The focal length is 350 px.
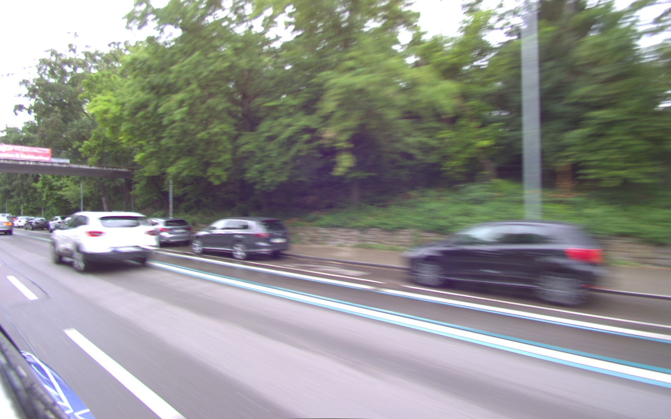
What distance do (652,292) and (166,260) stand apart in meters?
10.8

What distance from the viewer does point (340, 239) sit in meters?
15.7

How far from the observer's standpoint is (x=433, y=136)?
16.4 metres

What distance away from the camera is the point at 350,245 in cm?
1540

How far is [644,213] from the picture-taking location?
10.2 metres

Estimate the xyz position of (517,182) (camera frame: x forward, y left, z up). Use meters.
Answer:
(15.46, -8.31, 1.12)

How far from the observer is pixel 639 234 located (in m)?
9.61

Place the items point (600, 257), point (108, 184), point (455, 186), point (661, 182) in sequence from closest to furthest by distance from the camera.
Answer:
1. point (600, 257)
2. point (661, 182)
3. point (455, 186)
4. point (108, 184)

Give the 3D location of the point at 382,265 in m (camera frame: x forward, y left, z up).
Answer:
(10.57, -1.59, -1.70)

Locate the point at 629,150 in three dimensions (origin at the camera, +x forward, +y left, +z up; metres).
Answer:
(10.86, -9.33, 1.76)

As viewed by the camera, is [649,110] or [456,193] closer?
[649,110]

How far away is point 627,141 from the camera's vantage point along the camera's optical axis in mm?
11032

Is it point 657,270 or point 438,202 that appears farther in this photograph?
point 438,202

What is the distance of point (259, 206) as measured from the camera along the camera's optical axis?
22376mm

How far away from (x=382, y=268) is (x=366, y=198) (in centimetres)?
732

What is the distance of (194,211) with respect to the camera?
2615cm

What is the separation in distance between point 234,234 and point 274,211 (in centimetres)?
867

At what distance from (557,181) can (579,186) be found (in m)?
1.40

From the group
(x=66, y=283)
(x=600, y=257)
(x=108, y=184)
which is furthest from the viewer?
(x=108, y=184)

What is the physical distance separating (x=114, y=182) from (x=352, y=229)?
105ft

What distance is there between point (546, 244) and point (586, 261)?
24.4 inches

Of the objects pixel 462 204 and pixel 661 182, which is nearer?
pixel 661 182

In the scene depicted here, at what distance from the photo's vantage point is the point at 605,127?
37.7ft
